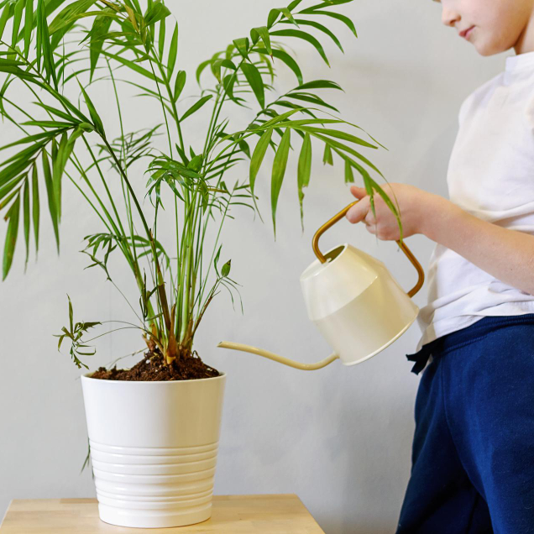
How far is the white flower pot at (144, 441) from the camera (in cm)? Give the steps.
Edge pixels: (153, 381), (153, 528)
True size ≈ 18.6 cm
Apparent size = 528 - 381 = 147 px
Focal length ≈ 710 px
Distance = focal length * true size / apparent size = 710 * 18.6 / 147 = 89.8 cm
